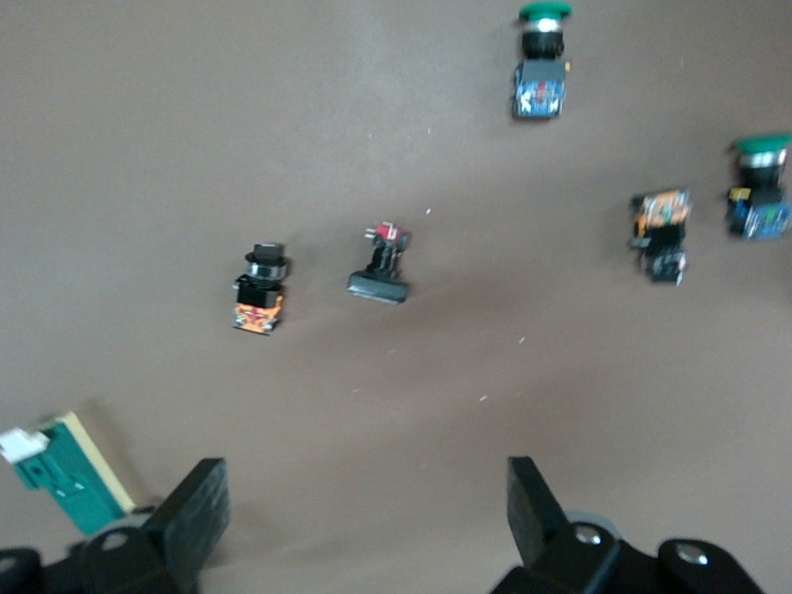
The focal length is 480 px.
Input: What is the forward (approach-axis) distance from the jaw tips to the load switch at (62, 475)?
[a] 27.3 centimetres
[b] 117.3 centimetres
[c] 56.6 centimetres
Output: [a]
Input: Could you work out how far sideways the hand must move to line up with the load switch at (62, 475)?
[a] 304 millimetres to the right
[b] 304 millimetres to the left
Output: [b]
